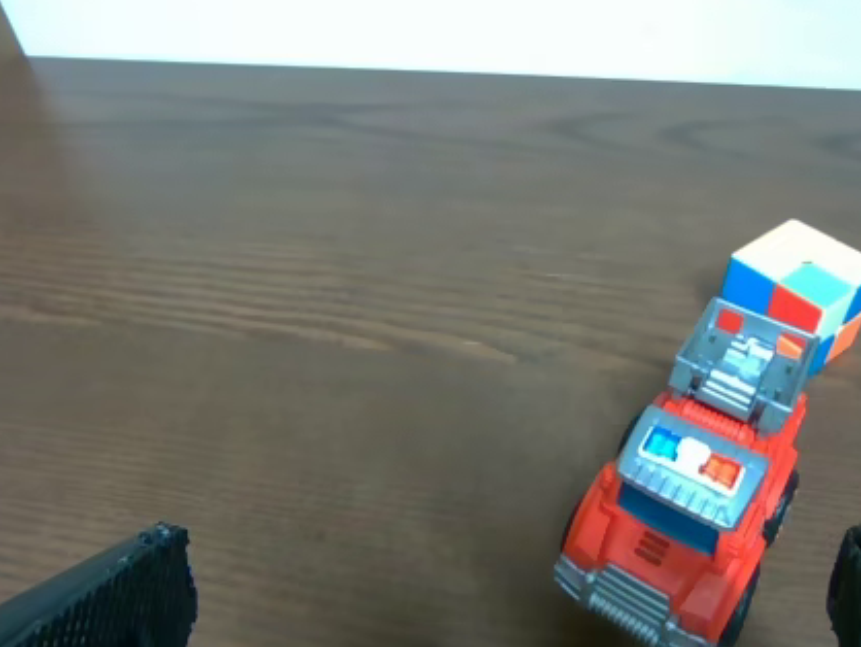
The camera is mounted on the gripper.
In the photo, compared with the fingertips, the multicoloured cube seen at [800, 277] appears higher.
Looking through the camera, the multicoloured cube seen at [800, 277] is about 29.4 centimeters away.
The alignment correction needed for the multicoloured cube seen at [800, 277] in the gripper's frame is 13.2 centimeters right and 3.7 centimeters down.
